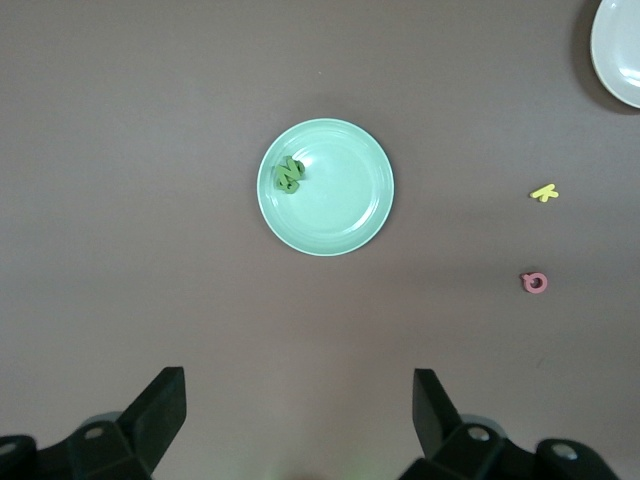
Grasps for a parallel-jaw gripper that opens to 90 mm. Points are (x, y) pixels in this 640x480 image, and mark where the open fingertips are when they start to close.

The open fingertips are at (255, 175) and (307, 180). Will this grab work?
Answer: Yes

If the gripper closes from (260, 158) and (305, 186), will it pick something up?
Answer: Yes

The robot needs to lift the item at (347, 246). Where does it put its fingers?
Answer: [[261, 158], [306, 182]]

